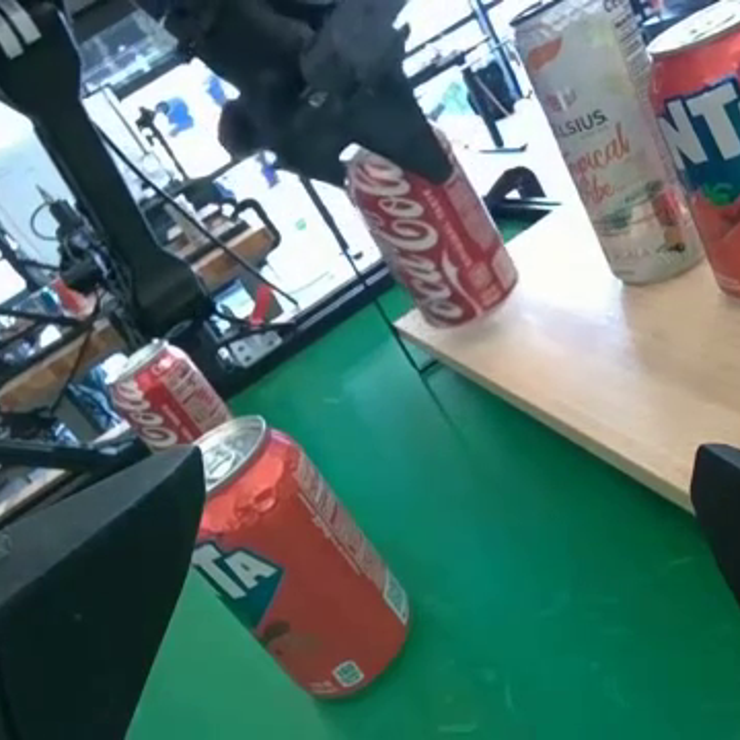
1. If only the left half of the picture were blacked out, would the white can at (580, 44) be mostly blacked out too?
No
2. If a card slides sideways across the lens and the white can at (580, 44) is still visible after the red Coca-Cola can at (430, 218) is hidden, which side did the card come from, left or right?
Left
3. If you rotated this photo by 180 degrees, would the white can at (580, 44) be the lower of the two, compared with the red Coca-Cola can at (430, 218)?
Yes
